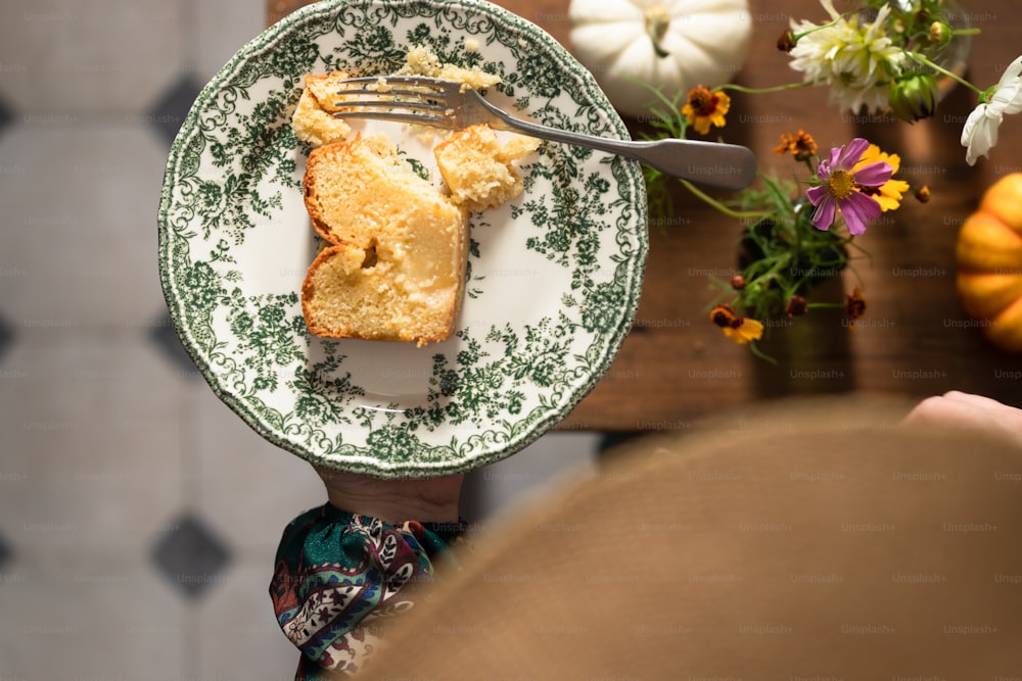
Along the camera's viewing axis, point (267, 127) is 47.7 cm out.
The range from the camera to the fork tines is 47.0 cm.
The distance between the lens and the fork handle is 45.8 cm.
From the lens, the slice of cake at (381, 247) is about 46.9 cm away.
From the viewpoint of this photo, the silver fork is 46.7 cm away.
